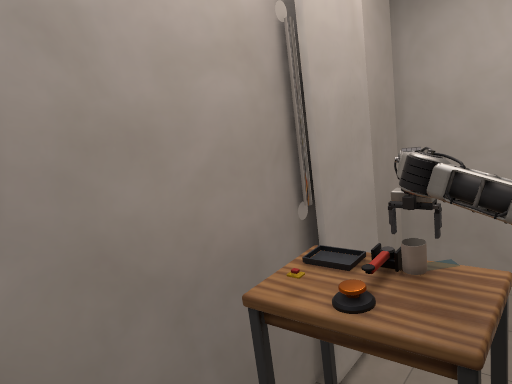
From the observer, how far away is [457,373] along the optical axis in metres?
0.857

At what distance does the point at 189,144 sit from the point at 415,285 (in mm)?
760

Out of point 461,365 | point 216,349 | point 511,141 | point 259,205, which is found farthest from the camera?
point 511,141

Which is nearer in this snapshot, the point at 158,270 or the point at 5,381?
the point at 5,381

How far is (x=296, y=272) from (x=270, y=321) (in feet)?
0.560

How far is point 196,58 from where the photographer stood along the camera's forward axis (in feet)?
4.200

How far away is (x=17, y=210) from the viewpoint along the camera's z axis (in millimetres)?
895

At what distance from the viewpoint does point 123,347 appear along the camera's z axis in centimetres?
111.6

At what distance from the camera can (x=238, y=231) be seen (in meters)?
1.466

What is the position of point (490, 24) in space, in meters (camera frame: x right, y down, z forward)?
(1.309, -0.935, 2.321)

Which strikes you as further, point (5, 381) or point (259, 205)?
point (259, 205)

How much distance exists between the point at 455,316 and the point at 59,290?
36.06 inches

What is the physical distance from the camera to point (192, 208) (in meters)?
1.291

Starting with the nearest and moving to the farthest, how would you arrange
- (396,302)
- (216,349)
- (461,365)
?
(461,365) → (396,302) → (216,349)

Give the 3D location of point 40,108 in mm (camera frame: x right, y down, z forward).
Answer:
(-479, -186, 924)

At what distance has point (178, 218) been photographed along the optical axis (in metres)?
1.249

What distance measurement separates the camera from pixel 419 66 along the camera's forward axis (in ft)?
8.544

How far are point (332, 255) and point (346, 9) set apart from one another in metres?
1.102

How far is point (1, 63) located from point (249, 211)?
34.95 inches

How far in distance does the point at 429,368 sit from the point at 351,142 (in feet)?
3.785

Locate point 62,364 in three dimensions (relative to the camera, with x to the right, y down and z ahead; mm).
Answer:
(-459, 409, 986)

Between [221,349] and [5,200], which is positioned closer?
[5,200]

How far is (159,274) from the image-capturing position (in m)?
1.201
